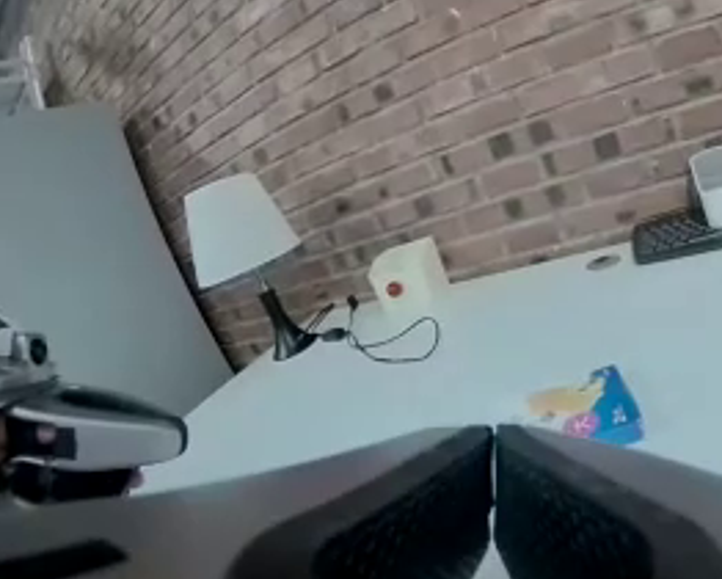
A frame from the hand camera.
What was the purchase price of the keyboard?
The photo does not show its price.

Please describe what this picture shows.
The picture shows a tilted view from above a gripper of a white table against a brick wall, with a lamp, a cable, a keyboard and a colorful package on it.

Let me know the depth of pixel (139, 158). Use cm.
128 cm

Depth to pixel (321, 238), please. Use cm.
100 cm

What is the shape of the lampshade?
A tapered cylinder, narrower at the top.

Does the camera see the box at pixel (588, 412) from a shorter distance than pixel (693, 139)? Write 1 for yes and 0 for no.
1

